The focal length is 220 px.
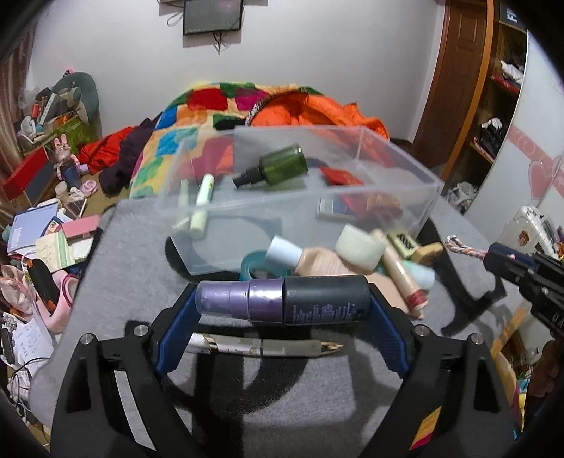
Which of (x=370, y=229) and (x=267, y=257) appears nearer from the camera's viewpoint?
(x=267, y=257)

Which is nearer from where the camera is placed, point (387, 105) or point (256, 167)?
point (256, 167)

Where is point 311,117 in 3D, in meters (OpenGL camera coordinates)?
(0.070, 0.269, -0.478)

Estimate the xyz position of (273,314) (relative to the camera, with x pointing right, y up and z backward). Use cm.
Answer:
(-0.4, -4.2, -9.7)

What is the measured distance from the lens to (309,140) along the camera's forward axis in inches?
11.08

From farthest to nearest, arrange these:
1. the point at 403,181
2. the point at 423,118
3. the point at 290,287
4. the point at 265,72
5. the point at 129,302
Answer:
the point at 423,118 → the point at 265,72 → the point at 403,181 → the point at 129,302 → the point at 290,287

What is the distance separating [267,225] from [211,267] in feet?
0.212

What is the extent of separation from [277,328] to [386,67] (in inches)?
88.91

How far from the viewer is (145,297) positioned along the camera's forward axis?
15.2 centimetres

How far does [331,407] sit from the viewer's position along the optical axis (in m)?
0.099

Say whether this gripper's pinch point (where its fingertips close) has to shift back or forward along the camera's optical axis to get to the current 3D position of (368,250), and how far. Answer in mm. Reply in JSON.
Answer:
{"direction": "forward", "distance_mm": 24}

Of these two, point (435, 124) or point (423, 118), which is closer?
point (435, 124)

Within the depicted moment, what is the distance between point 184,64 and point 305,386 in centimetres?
178.8

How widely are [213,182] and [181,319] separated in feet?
0.731

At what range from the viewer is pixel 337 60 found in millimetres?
1361

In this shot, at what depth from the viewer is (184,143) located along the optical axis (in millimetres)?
222

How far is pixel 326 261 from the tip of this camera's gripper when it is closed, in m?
0.048

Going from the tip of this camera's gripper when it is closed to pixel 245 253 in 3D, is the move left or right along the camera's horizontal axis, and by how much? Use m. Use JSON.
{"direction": "left", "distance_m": 0.030}

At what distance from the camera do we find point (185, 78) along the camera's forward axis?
1208mm

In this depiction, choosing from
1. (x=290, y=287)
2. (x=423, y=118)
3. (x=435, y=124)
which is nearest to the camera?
(x=290, y=287)

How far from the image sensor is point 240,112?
2.258ft

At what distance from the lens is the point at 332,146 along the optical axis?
29.7 cm

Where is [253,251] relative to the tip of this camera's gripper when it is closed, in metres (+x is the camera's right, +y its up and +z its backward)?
(-0.023, 0.015, -0.045)

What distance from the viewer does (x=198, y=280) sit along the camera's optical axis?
0.562 feet

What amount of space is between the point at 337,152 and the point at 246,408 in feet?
1.062

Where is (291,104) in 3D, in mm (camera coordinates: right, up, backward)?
(24, 320, -500)

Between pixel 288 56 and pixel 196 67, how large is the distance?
2.292 ft
